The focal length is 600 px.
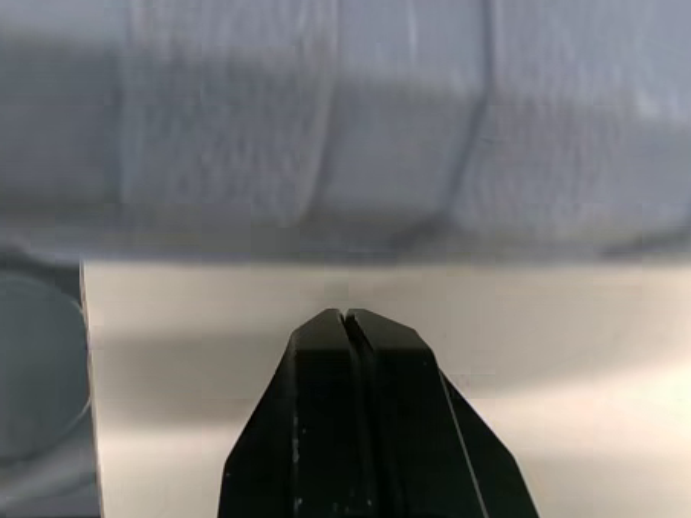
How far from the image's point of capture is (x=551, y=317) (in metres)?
0.101

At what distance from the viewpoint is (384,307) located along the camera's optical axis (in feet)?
0.297

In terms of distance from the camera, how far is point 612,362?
0.105m

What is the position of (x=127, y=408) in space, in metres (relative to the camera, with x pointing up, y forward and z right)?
(-0.026, 0.101, -0.038)

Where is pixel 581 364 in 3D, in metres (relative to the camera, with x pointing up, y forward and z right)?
(-0.018, 0.104, 0.040)

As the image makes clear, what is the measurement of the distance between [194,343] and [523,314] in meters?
0.055

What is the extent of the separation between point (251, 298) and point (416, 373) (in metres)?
0.034

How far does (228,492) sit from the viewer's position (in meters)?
0.060

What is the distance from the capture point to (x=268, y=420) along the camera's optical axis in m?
0.069

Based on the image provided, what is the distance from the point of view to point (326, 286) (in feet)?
0.297

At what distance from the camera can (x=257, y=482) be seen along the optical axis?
0.201 ft

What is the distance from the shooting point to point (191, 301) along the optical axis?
9.8 centimetres

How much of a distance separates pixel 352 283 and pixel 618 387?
0.173ft

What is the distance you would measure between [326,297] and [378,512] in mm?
39

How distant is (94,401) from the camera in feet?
0.329

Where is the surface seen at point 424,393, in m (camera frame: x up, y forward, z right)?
(-0.016, 0.070, 0.009)
